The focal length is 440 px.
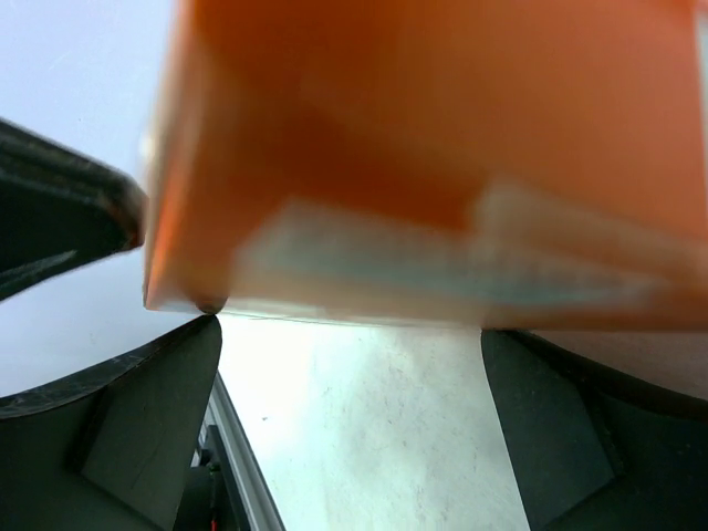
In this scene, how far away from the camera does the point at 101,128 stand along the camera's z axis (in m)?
0.61

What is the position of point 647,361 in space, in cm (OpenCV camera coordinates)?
(7.4, 2.4, 10.8)

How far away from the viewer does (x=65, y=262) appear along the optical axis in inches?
3.99

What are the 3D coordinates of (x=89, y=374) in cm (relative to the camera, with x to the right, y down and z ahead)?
(-5.7, 2.4, 9.3)

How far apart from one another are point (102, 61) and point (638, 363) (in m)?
0.71

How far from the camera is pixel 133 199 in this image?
0.315ft

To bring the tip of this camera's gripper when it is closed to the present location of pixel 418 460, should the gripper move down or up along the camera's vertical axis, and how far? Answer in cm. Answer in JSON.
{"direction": "down", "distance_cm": 6.2}

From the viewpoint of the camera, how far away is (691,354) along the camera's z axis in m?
0.10

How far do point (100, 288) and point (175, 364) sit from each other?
0.61 meters

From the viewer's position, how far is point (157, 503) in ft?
0.34

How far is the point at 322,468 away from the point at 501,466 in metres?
0.14

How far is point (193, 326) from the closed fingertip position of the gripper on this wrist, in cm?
4.9

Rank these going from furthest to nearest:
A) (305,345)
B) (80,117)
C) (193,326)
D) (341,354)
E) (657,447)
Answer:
(80,117) → (305,345) → (341,354) → (193,326) → (657,447)

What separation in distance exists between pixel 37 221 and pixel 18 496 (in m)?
0.06

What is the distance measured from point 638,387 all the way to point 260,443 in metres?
0.33

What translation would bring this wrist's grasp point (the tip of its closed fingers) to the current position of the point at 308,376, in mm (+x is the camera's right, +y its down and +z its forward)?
(-26, 56, 138)

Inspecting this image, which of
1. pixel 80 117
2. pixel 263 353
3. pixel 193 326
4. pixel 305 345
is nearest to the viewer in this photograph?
pixel 193 326

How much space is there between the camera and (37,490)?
65mm

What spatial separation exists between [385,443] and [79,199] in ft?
0.54

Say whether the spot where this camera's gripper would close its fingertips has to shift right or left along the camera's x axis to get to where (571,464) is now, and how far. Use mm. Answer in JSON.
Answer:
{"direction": "right", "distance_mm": 47}

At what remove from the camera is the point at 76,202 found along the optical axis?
8.9 centimetres

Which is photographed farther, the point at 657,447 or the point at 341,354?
the point at 341,354

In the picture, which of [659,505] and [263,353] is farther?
[263,353]

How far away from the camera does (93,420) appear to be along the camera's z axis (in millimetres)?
78

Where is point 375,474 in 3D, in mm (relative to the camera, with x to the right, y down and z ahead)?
(11, 99, 205)

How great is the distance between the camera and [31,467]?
63 millimetres

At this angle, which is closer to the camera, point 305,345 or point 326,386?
point 326,386
